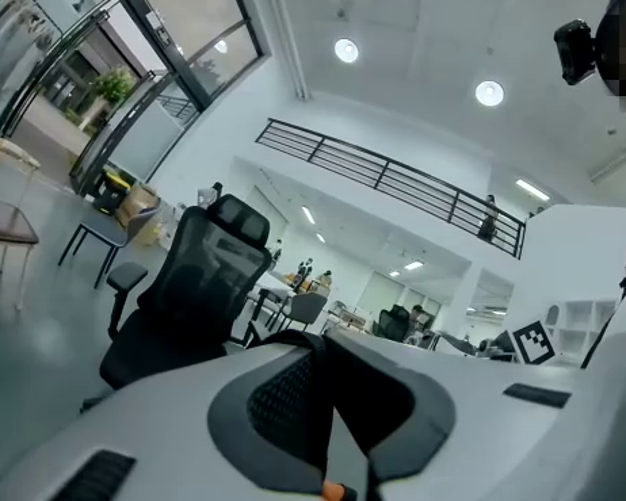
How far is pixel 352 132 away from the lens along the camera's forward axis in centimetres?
404.3

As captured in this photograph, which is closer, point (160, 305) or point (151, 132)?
point (160, 305)

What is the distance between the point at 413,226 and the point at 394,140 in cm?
207.0

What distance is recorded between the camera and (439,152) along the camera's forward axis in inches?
141.91

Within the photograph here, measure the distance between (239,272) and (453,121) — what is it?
5.00m

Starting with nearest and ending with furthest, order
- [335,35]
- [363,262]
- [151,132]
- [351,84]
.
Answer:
1. [151,132]
2. [335,35]
3. [351,84]
4. [363,262]

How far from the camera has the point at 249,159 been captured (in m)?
4.18

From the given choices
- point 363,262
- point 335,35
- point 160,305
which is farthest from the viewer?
point 363,262

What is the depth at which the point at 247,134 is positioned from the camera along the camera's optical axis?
4.18m

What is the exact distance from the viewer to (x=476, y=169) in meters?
3.39

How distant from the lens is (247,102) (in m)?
3.64

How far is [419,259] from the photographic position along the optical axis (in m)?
4.81

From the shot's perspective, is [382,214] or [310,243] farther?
[310,243]

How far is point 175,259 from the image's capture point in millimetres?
881

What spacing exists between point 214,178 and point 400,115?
4417mm

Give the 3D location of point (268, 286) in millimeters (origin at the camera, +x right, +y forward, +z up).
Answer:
(-339, 1575, -279)

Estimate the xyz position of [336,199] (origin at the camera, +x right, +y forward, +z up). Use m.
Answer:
(0.438, 3.708, 0.946)

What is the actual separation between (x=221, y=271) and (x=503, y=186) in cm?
588.1

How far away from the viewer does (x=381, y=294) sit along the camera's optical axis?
6.81 meters

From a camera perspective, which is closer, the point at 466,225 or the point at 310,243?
the point at 466,225

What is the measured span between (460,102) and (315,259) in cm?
604.0

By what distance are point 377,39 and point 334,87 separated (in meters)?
1.67

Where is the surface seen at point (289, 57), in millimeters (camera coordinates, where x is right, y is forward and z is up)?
(-616, 3430, 4301)
